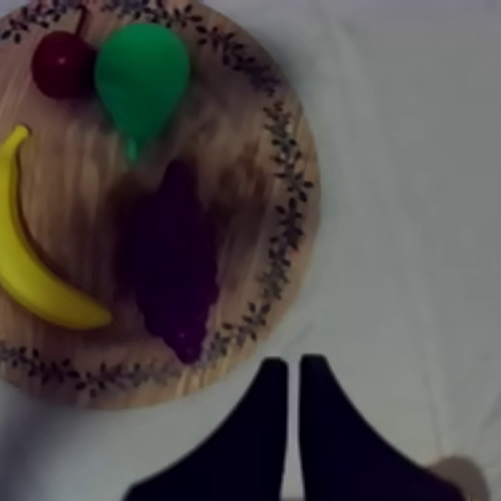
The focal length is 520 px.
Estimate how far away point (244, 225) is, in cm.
36.9
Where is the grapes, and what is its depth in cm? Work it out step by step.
Location: (173, 260)
Edges: (169, 165), (169, 347)
Apparent size = 347 − 165 = 182 px
True size ≈ 11.8 cm
Distance from the camera = focal length × true size ÷ apparent size = 520 × 11.8 ÷ 182 = 33.7 cm
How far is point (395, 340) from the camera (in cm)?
41.9
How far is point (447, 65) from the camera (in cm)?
42.0
